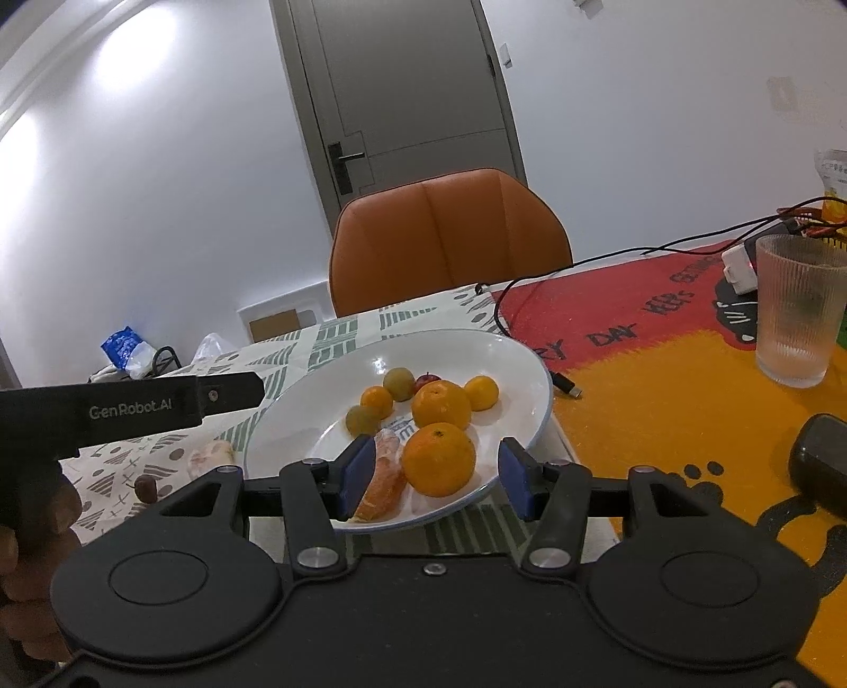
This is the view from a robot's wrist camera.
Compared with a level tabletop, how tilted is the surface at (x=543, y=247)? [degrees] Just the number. 74
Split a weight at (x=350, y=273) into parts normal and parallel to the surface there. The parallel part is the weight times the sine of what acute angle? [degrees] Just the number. 64
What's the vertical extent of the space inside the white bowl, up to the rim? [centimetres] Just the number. 3.6
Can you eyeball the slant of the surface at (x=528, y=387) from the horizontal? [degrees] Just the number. 45
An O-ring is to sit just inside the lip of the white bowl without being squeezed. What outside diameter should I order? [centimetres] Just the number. 18.8
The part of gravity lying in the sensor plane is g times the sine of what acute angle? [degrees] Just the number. 66
